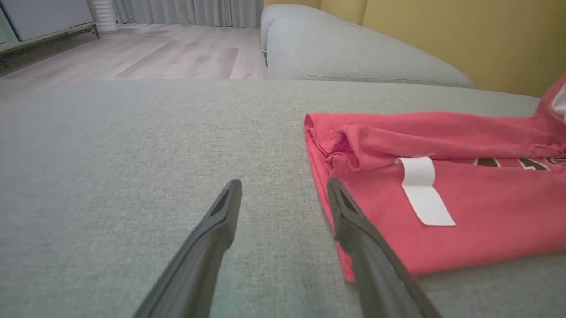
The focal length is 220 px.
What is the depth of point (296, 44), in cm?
71.8
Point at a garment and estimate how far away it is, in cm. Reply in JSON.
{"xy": [504, 200], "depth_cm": 15.8}
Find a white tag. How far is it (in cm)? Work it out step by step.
Location: (423, 197)
Endpoints: (411, 157), (436, 225)
Apparent size = √((436 - 411)² + (225 - 157)²) = 72 px
True size ≈ 5.2 cm
Depth = focal length · true size / apparent size = 220 · 5.2 / 72 = 15.9 cm
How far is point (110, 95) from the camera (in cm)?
28.8
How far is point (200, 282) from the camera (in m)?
0.062
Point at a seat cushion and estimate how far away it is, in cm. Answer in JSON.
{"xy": [323, 50], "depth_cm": 62.6}
